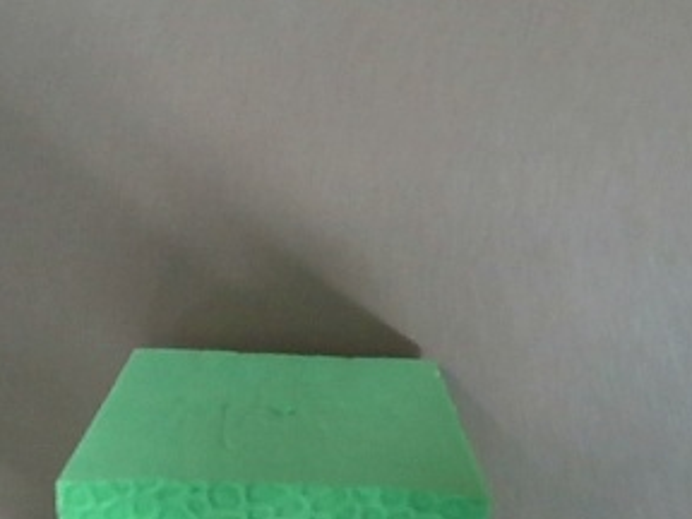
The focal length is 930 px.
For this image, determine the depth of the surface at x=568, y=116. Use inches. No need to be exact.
7 inches
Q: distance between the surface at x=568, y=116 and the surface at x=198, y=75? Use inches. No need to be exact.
3 inches
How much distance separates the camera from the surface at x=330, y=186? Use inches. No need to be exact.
7 inches
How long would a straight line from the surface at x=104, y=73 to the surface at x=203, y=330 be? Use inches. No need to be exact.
2 inches
